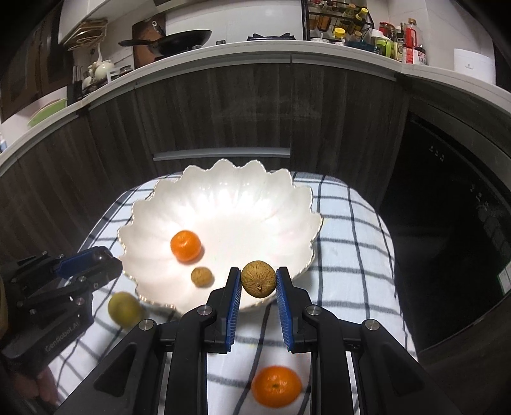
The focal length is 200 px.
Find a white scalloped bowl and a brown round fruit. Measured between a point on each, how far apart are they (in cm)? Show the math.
White scalloped bowl: pixel (243, 198), depth ≈ 35.4 cm
Brown round fruit: pixel (258, 278), depth ≈ 10.7 cm
Gap in the image plane ≈ 7.8 cm
Depth gap = 35.4 - 10.7 = 24.7 cm
Straight-line distance = sqrt(gap in the image plane^2 + depth gap^2) = sqrt(7.8^2 + 24.7^2) = 25.9 cm
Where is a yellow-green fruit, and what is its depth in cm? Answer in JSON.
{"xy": [125, 309], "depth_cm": 17.6}
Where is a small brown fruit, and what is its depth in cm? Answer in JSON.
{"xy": [202, 277], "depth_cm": 22.7}
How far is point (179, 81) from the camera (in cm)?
51.7
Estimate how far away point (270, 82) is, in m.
0.508
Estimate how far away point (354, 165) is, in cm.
65.9
